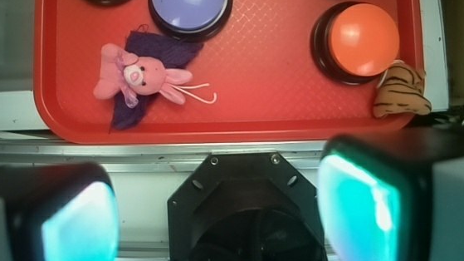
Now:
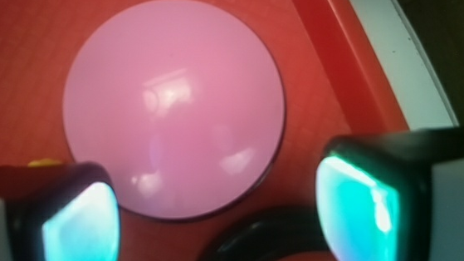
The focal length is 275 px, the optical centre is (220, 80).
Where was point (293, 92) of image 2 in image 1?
out of view
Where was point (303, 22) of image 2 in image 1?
out of view
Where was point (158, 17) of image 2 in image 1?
out of view
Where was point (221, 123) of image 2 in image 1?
out of view
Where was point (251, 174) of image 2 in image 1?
out of view
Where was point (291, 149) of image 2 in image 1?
out of view
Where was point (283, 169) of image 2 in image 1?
out of view
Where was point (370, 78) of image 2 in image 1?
out of view
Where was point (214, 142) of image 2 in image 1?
out of view
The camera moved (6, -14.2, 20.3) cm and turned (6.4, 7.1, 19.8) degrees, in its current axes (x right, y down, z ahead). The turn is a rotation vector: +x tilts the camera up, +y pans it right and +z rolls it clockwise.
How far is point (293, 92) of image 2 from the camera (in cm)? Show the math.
In image 1: out of view, so can't triangulate
Depth by eye: about 12.6 cm
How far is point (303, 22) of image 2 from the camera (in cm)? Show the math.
In image 1: out of view, so can't triangulate
Depth by eye: about 13.1 cm
